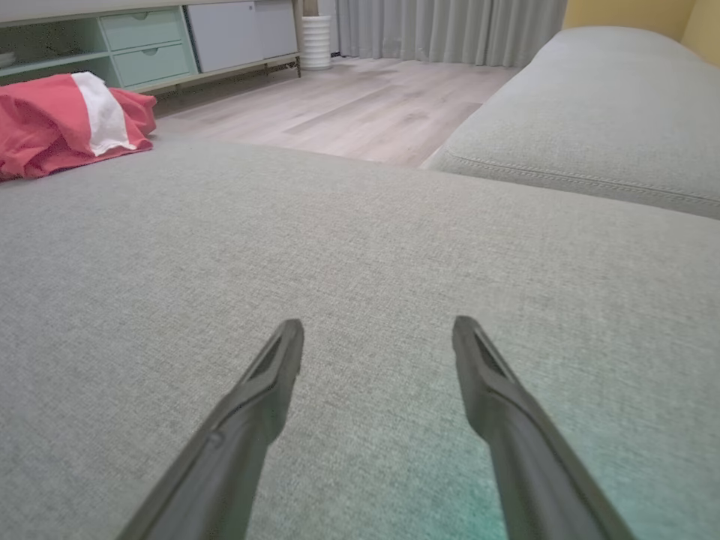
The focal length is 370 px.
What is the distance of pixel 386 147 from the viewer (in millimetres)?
1549

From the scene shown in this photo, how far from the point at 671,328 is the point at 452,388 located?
10.2 cm

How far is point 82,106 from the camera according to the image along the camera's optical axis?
0.389 meters

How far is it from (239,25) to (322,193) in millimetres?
2538

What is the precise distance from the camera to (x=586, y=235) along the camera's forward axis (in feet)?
0.707

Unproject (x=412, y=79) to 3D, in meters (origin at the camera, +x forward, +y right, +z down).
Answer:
(2.731, 0.376, -1.362)

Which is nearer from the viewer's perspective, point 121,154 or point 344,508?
point 344,508

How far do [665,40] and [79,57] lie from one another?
2416mm

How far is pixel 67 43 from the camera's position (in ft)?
5.782

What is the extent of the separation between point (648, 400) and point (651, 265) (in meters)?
0.097

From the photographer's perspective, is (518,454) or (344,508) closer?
(518,454)

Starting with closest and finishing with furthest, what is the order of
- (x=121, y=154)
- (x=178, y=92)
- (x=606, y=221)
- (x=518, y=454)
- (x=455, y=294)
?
(x=518, y=454), (x=455, y=294), (x=606, y=221), (x=121, y=154), (x=178, y=92)

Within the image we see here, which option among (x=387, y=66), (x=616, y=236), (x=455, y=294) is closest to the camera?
(x=455, y=294)

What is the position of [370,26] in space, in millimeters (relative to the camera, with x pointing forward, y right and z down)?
(3545, 104, -2237)

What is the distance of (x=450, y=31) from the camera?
3.226 meters

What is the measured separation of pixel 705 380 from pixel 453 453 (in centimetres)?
10.2

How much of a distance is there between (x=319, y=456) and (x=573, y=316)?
4.72 inches

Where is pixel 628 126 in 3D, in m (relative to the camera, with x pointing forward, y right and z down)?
(0.464, 0.341, -0.183)

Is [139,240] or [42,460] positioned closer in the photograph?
[42,460]

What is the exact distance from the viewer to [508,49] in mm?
3066

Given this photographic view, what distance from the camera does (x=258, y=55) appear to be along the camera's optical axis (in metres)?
2.485

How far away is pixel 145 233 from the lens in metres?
0.235

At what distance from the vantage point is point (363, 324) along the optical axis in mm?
157
